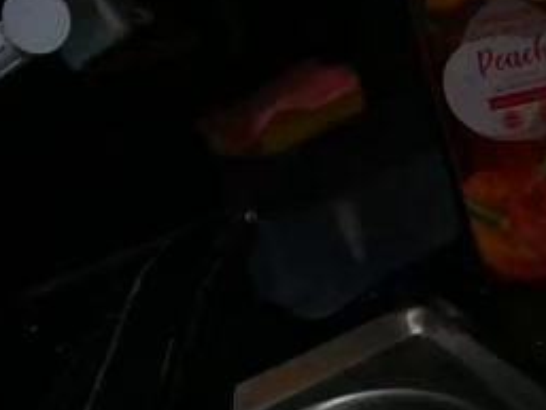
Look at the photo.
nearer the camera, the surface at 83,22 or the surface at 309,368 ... The surface at 83,22.
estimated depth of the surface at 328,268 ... 54 cm.
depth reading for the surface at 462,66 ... 44 cm.
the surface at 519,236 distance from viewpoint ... 47 cm.
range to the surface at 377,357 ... 53 cm.
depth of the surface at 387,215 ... 55 cm.
